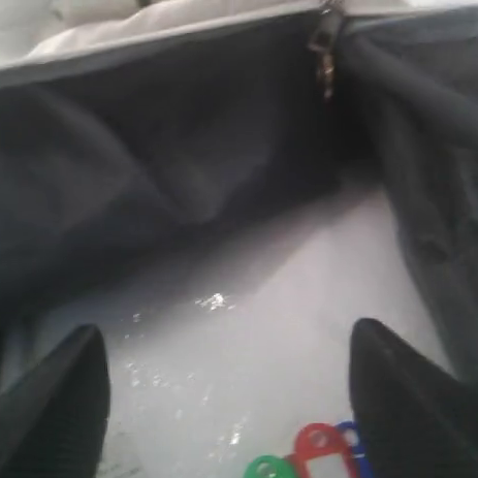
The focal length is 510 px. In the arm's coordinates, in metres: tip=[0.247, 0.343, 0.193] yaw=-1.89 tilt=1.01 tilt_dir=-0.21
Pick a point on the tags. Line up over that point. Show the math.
Tags: pixel (308, 470)
Going straight down, the gripper lands at: (262, 475)
Error right in the picture ≈ 0.019 m
Error up in the picture ≈ 0.001 m
Picture right, in the arm's axes = (cos(yaw), sin(yaw)) = (cos(-1.89), sin(-1.89)) = (-0.314, -0.949)
Picture up, in the arm's axes = (-sin(yaw), cos(yaw)) = (0.949, -0.314)
Move = error right × picture right + error up × picture up = 0.019 × (-0.314, -0.949) + 0.001 × (0.949, -0.314) = (-0.005, -0.018) m
Target = tip + move = (0.247, 0.343) + (-0.005, -0.018) = (0.242, 0.325) m
Length of the move = √((-0.005)² + (-0.018)²) = 0.019 m
Lined up before moving (within 0.02 m)? 0.019 < 0.02, so yes
